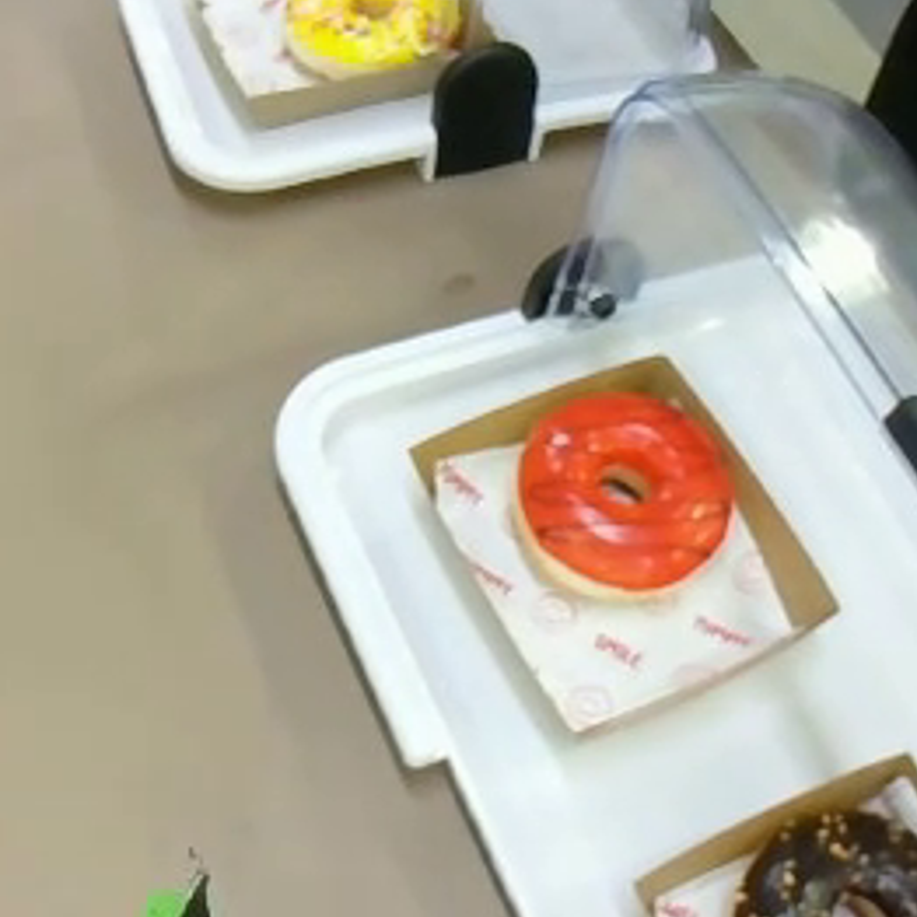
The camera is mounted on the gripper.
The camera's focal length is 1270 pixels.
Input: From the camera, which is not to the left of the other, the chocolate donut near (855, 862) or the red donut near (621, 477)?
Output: The chocolate donut
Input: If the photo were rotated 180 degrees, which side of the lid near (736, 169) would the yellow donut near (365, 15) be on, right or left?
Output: Right
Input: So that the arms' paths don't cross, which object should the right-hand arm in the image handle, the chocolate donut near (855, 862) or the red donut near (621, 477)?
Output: The chocolate donut
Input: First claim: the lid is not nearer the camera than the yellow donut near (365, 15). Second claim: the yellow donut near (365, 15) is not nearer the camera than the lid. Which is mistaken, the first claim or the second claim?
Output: The first claim
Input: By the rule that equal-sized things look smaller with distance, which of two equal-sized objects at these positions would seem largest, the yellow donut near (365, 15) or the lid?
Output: The lid
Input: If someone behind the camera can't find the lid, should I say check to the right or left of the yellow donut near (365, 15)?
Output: Right
